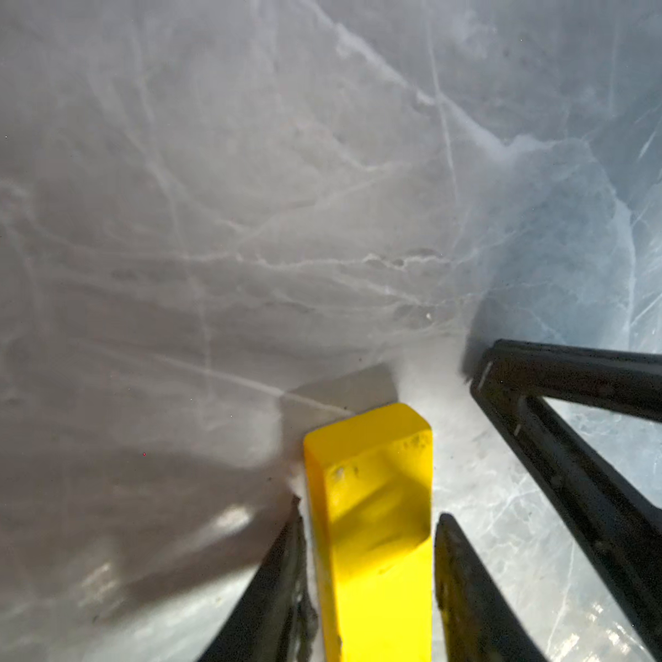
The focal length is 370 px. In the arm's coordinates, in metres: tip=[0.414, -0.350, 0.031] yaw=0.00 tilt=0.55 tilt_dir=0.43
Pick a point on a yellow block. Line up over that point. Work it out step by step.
Yellow block: at (368, 456)
Going straight down, the gripper lands at: (375, 535)
Gap right in the picture ≈ -0.004 m
Gap up in the picture ≈ 0.024 m
Picture right, in the arm's axes = (cos(yaw), sin(yaw)) = (cos(0.00), sin(0.00)) = (1.000, 0.000)
Picture up, in the arm's axes = (-sin(yaw), cos(yaw)) = (0.000, 1.000)
Move = gap right · picture right + gap up · picture up = -0.004 · (1.000, 0.000) + 0.024 · (0.000, 1.000) = (-0.004, 0.024) m
Goal = tip + move = (0.414, -0.350) + (-0.004, 0.024) = (0.410, -0.326) m
Distance to move = √((-0.004)² + 0.024²) = 0.024 m
Lined up already (within 0.02 m)? 0.024 ≥ 0.02, so no
